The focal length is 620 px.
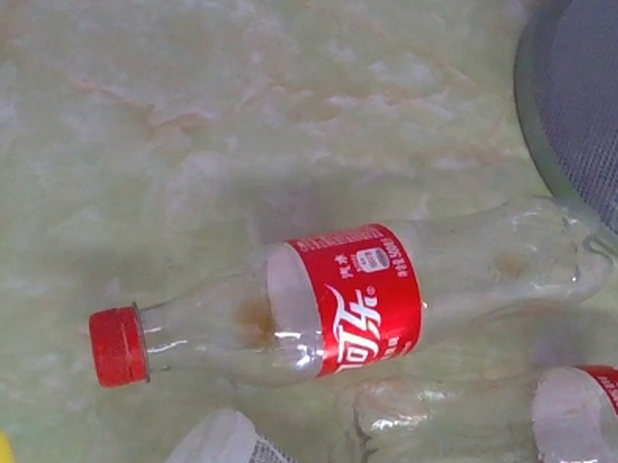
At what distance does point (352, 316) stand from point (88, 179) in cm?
14.0

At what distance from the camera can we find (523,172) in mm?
366

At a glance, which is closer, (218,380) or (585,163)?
(218,380)

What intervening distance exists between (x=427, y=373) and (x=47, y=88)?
232 millimetres

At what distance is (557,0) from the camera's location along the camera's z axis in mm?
382

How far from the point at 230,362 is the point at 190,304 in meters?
0.028

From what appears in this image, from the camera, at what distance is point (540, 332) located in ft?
1.113

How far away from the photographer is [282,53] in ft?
1.101

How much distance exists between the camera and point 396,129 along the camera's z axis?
13.62 inches

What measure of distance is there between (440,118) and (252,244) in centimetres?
13.8

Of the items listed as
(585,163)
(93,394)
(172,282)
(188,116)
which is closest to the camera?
(93,394)

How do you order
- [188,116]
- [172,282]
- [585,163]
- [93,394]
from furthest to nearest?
[585,163], [188,116], [172,282], [93,394]

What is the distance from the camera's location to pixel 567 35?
1.147ft

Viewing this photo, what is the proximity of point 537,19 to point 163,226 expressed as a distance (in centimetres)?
27.3

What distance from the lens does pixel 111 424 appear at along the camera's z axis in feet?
0.856

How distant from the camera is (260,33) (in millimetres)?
335

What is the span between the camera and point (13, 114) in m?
0.283

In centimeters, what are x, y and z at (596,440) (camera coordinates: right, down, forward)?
(12.7, 9.2, 26.8)

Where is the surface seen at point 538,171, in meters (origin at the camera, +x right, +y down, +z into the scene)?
(0.138, -0.036, 0.368)

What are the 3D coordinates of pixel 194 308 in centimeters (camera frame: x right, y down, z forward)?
(-4.5, 3.1, 24.5)

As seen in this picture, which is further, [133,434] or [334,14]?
[334,14]

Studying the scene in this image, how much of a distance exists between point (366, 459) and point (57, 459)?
127 mm

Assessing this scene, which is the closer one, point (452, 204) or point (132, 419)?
point (132, 419)
